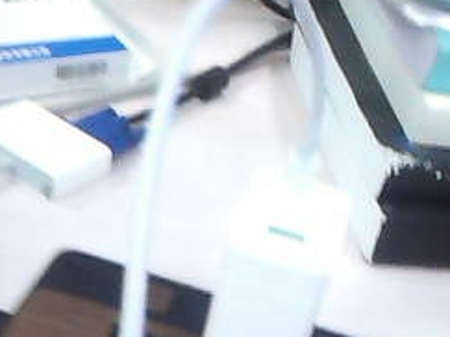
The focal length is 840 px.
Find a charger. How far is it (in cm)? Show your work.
Location: (289, 223)
Endpoints: (220, 277), (316, 309)
Apparent size = √((316 - 220)² + (309 - 277)²) = 101 px
Real size ≈ 3.0 cm
Depth = focal length · real size / apparent size = 840 · 3.0 / 101 = 25.0 cm
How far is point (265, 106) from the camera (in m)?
0.515
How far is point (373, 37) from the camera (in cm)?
47.4
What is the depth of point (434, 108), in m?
0.403
